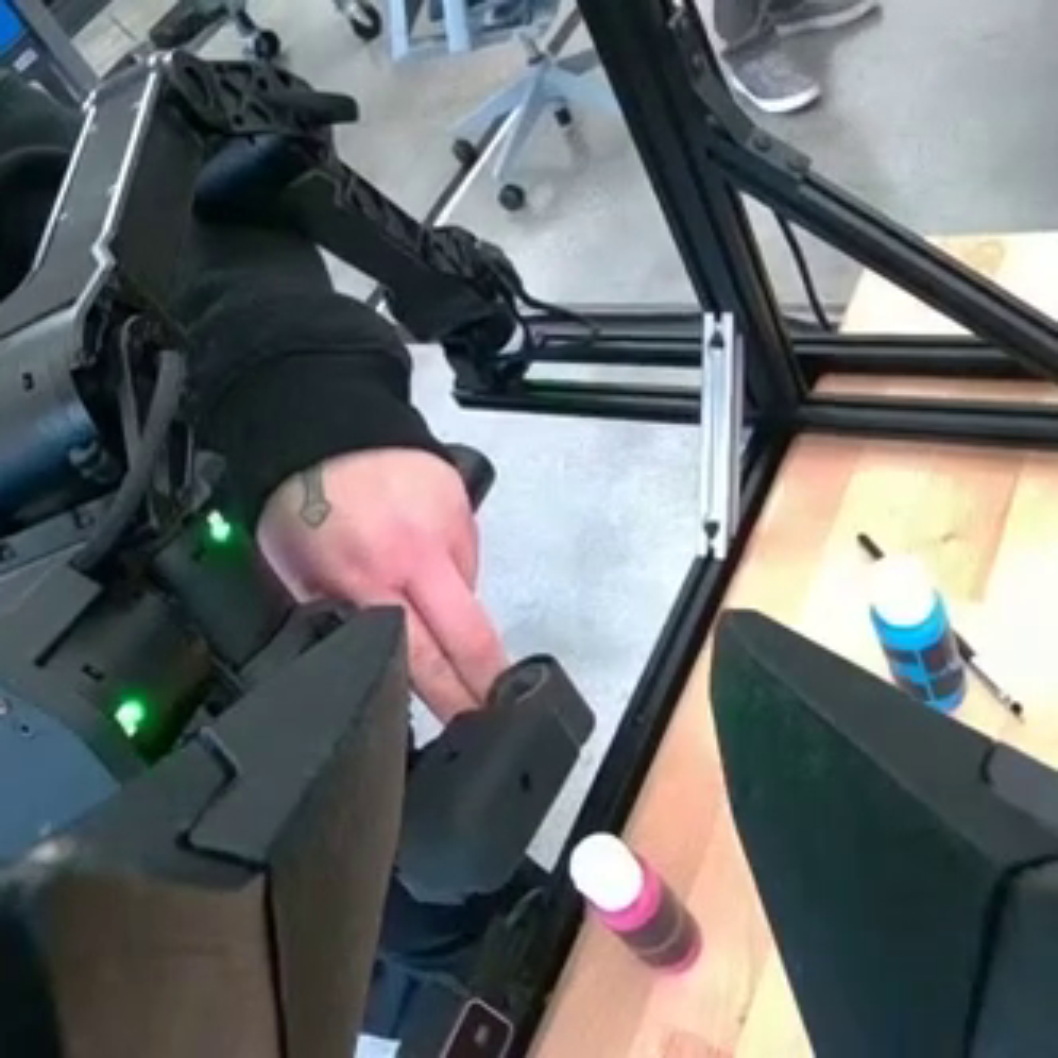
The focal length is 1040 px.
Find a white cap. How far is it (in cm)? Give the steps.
Location: (610, 877)
Opposite edges: (577, 843), (633, 900)
Apparent span = √((633 - 577)² + (900 - 843)²) = 80 px
Real span ≈ 3.4 cm
Depth = focal length × real span / apparent span = 1040 × 3.4 / 80 = 44.2 cm
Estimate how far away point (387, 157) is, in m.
3.202
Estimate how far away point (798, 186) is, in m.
0.542
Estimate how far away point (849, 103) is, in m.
2.316
